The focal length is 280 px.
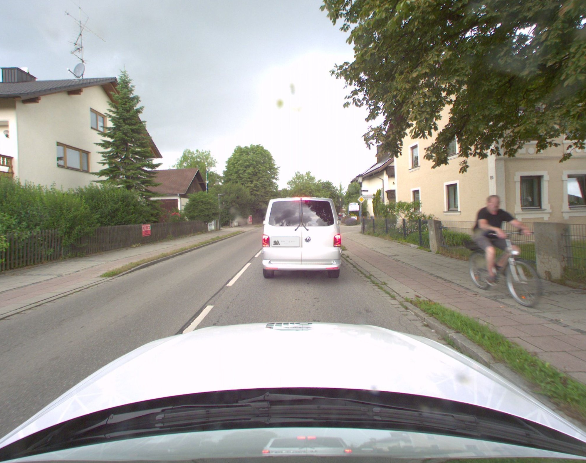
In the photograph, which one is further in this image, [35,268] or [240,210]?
[240,210]

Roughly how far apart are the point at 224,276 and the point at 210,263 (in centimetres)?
231

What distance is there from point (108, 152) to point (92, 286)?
1162 cm

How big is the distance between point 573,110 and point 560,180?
10.5m

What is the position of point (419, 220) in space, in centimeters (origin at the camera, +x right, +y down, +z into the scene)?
(608, -57, 1381)

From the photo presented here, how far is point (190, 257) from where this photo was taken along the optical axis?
1071 centimetres

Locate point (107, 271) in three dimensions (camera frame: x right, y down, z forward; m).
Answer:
(-5.15, 1.10, 7.85)

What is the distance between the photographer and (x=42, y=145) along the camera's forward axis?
44.5 ft

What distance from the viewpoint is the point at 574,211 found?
1195cm

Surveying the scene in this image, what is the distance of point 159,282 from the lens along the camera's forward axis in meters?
6.76

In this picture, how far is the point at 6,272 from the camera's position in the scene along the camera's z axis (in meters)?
7.56

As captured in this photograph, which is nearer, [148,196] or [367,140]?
[367,140]

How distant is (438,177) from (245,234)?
1481cm

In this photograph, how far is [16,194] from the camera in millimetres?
10114

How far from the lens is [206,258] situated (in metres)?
10.5

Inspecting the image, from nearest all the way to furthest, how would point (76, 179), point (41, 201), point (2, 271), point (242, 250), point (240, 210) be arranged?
point (2, 271) → point (41, 201) → point (242, 250) → point (76, 179) → point (240, 210)

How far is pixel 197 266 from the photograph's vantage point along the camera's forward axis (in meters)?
8.89

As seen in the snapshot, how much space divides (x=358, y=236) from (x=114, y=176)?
1535 centimetres

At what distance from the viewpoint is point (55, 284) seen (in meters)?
6.60

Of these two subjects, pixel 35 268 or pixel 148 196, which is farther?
pixel 148 196

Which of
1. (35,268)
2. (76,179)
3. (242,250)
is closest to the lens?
(35,268)

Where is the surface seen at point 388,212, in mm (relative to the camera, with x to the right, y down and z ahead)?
(5801, -1175, 17371)

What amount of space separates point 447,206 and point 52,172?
20.6 meters
